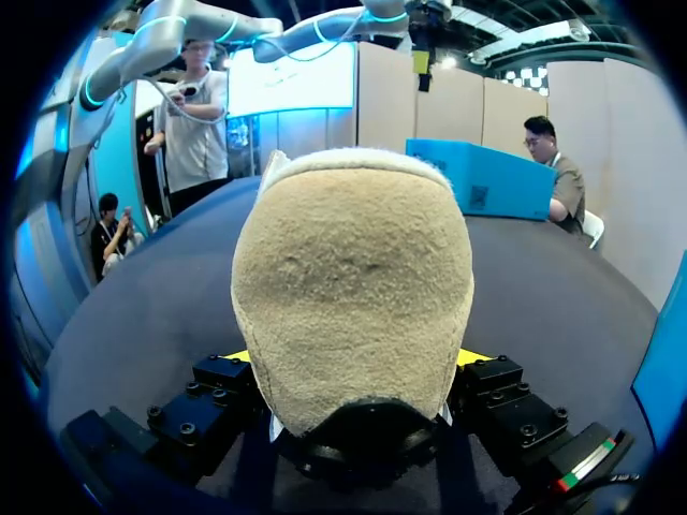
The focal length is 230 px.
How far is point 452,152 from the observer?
0.390m

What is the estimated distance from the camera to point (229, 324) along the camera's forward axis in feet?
0.510

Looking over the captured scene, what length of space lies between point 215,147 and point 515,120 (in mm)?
2819

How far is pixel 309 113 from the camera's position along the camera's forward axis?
1594 millimetres

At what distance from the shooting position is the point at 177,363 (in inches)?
4.49

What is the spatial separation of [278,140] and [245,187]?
150.2 centimetres

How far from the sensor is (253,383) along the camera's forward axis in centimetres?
7.5

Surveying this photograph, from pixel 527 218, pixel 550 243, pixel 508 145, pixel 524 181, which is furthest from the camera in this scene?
pixel 508 145

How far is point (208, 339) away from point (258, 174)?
217.0cm

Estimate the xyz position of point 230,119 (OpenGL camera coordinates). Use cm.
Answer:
(-110.1, 123.7, -141.6)

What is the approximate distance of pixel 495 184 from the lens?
0.372 meters

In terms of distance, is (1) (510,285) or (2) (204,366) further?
(1) (510,285)

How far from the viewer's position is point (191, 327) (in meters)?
0.146

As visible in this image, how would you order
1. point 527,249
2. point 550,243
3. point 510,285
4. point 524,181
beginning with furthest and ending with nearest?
point 524,181, point 550,243, point 527,249, point 510,285

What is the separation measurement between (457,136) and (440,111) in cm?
33.5

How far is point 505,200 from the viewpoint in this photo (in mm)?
392

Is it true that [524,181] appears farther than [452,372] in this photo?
Yes

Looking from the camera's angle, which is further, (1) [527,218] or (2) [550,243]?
(1) [527,218]

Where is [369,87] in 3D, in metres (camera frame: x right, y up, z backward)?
(0.098, 1.550, -1.544)

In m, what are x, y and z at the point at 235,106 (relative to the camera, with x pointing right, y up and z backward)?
(-1.012, 1.293, -1.321)

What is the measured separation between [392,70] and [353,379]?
2.361m

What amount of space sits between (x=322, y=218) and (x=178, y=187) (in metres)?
1.326

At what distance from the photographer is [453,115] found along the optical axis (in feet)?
6.018
